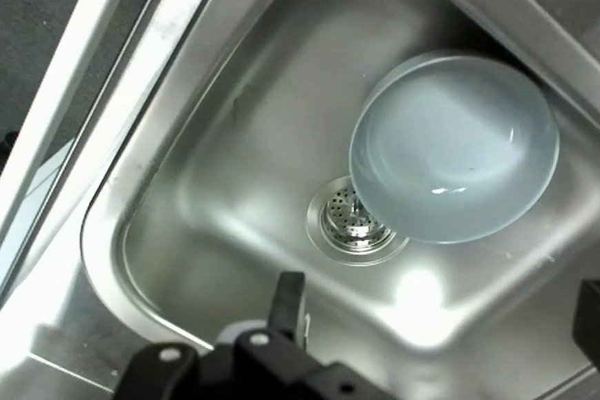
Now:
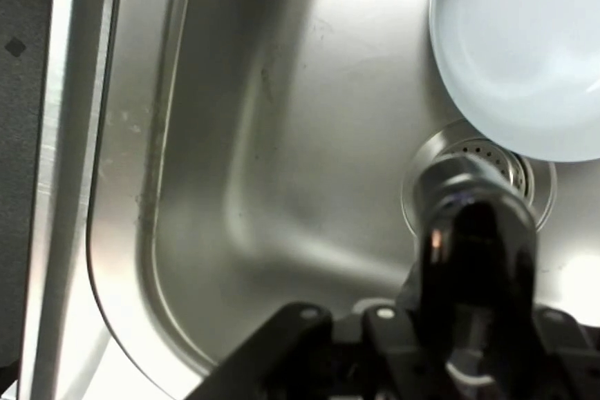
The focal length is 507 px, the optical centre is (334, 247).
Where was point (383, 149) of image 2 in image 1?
[305, 175]
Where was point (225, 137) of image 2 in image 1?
[192, 138]
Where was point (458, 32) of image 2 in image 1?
[377, 127]
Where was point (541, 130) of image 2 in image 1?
[407, 209]
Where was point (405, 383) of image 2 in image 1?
on the gripper
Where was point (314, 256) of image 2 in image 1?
[232, 229]
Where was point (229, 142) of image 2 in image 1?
[194, 141]
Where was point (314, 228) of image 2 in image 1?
[238, 210]
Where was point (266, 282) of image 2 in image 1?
[191, 239]
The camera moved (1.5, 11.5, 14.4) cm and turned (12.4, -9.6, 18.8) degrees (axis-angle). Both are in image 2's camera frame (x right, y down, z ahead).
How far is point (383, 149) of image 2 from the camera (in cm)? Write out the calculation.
Same point in image 1: (305, 175)
Lens distortion: small
With the camera's turn undone = (305, 175) rotated by (-12.4, 9.6, -18.8) degrees = (385, 283)
Shift in y = 283 - 149 = 134 px
Pixels from centre = 283 - 247 = 36 px
Depth = (focal length × move down - pixels from centre × move ahead) / shift = (507 × 11.5 - 36 × 14.4) / 134 = (5830.5 - 518.4) / 134 = 5312.1 / 134 = 39.6 cm
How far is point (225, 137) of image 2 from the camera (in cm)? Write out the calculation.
Same point in image 1: (192, 138)
Lens distortion: small
With the camera's turn undone = (192, 138) rotated by (-12.4, 9.6, -18.8) degrees = (272, 285)
Shift in y = 285 - 137 = 148 px
Pixels from centre = 285 - 247 = 38 px
Depth = (focal length × move down - pixels from centre × move ahead) / shift = (507 × 11.5 - 38 × 14.4) / 148 = (5830.5 - 547.2) / 148 = 5283.3 / 148 = 35.7 cm
